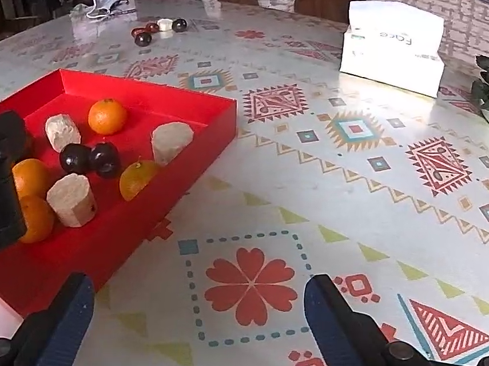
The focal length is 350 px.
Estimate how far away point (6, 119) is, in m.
0.108
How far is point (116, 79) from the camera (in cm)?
33.8
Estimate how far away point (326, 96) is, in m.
0.366
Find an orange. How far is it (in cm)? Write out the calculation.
Position in the image: (134, 179)
Edge pixels: (120, 192), (151, 160)
Size in the image = sqrt((151 - 120)^2 + (192 - 160)^2) = 45 px
True size ≈ 2.9 cm
Distance from the camera = focal length * true size / size in the image = 350 * 2.9 / 45 = 22.6 cm
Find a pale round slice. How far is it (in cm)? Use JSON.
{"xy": [71, 199], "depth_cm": 21.6}
